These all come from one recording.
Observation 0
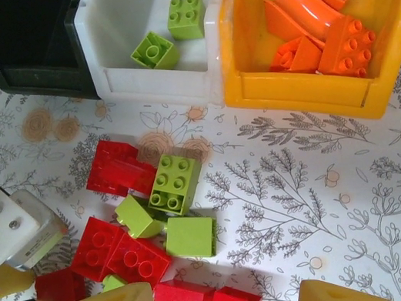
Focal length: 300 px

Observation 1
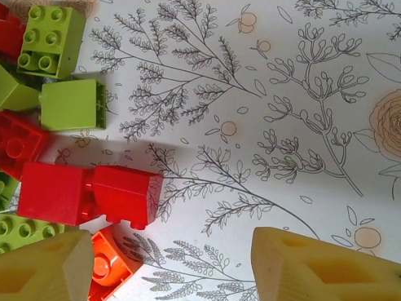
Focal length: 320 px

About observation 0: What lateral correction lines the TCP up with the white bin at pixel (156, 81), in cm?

5.5 cm to the left

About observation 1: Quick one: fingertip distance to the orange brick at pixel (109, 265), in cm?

about 10.6 cm

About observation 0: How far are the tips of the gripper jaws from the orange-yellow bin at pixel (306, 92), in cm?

about 17.4 cm

